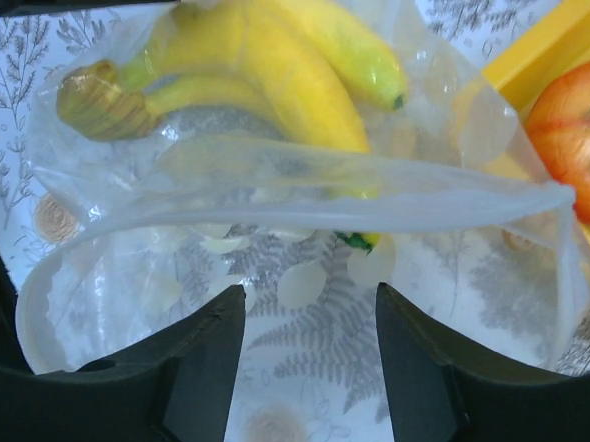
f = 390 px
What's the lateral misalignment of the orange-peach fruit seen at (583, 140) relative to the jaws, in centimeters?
My estimate is 11 centimeters right.
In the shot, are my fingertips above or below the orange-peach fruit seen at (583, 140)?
In the shot, the fingertips are below the orange-peach fruit seen at (583, 140).
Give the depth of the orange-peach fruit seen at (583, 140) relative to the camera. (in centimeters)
The camera is 15 centimeters from the orange-peach fruit seen at (583, 140).
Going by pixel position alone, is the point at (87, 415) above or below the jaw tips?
In the camera image, the point at (87, 415) is below the jaw tips.
